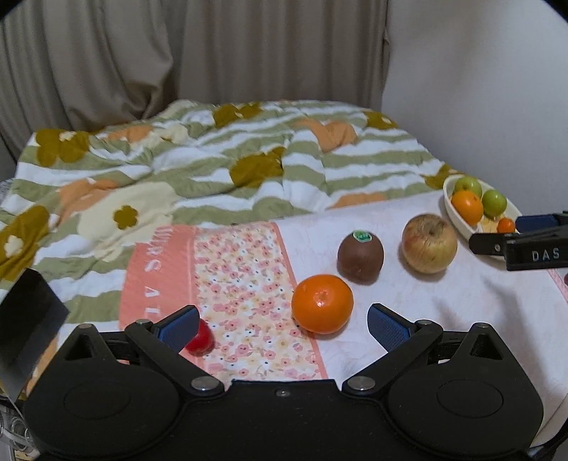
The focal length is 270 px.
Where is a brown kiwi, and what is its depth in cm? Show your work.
Pixel: (360, 255)
Edge pixels: (352, 282), (369, 231)
Span in pixels = sqrt((369 - 352)**2 + (282 - 231)**2) = 54 px
Actual span ~ 6.0 cm
Depth = focal length * actual span / span in pixels = 270 * 6.0 / 54 = 30.0 cm
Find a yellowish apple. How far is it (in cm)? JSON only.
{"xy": [428, 243], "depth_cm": 26.6}
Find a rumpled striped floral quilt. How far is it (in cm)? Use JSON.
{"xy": [198, 166], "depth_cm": 73.2}
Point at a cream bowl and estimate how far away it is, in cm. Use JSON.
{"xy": [458, 216], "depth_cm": 32.8}
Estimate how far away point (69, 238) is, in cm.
51.8
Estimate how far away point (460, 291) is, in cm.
28.4
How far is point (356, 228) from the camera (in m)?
0.349
